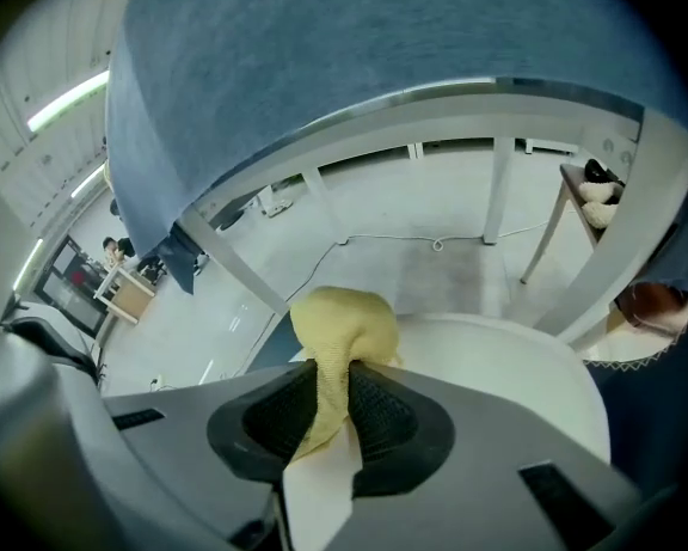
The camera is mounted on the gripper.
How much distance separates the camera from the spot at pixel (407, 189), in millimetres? Approximately 1109 millimetres.
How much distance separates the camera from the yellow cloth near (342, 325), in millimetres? Approximately 111 millimetres.
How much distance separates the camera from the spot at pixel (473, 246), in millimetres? Approximately 680 millimetres.
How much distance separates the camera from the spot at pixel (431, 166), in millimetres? Approximately 1203 millimetres.
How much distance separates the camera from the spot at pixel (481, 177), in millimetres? Approximately 919 millimetres.
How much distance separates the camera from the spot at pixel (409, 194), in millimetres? Approximately 1073 millimetres.
